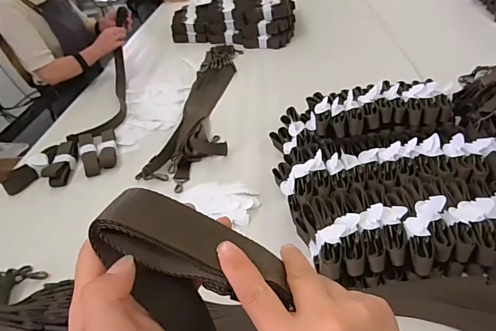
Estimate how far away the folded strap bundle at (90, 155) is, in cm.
109.2
